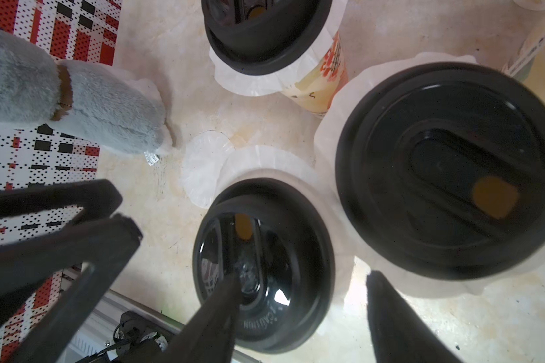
**Should the hand be moved left or right to match up with the grey plush toy @ column 85, row 108? Tell me briefly.**
For the grey plush toy @ column 85, row 108, it's left.

**Would the gripper still be short of the grey plush toy @ column 85, row 108 after advancing 5 inches in the direction it points?**
Yes.

**Would you say the end effector should go up or down, in its camera view, to point directly at the grey plush toy @ column 85, row 108? Tell me briefly.**
Head up to aim at the grey plush toy @ column 85, row 108.

